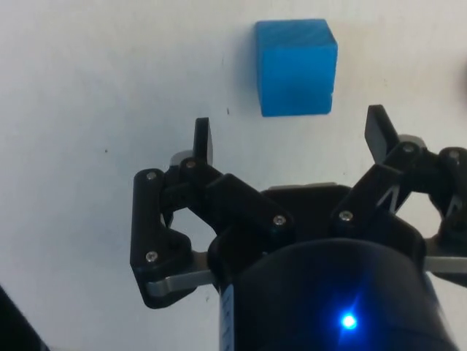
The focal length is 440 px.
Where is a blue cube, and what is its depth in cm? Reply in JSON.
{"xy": [295, 67], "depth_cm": 28.3}
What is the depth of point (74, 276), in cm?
49.2
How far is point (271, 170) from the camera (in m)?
0.402
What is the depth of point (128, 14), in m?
0.316
